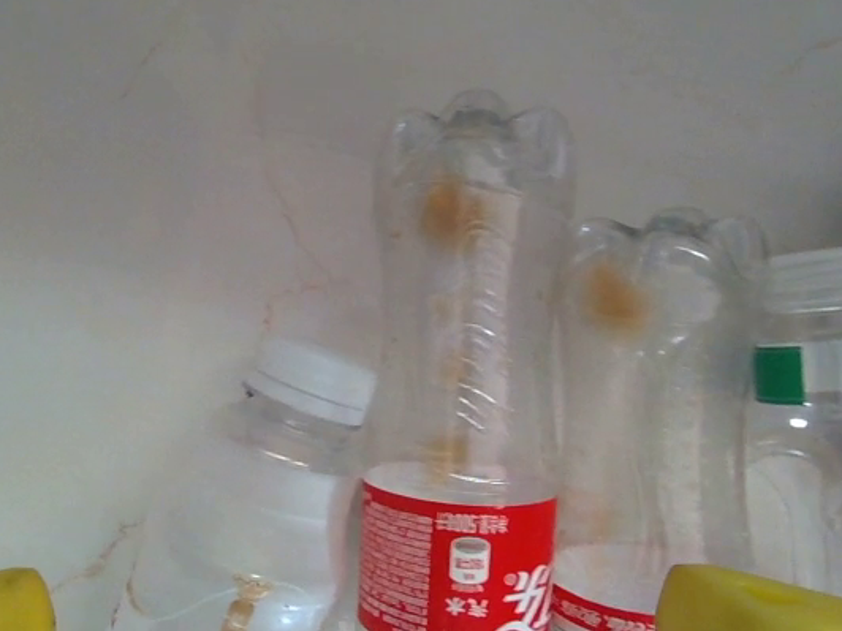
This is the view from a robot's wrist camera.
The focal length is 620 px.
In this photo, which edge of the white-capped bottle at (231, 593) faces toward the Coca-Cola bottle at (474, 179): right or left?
Right

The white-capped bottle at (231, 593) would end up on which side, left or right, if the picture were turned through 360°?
Left

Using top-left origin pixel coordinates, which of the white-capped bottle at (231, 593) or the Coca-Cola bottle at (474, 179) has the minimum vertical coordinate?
The Coca-Cola bottle

